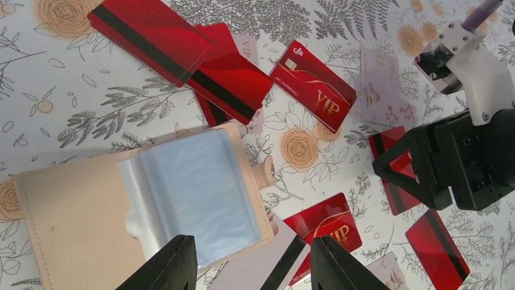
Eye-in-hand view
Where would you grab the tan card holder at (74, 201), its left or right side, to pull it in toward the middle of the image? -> right
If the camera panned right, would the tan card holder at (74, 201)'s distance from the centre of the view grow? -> yes
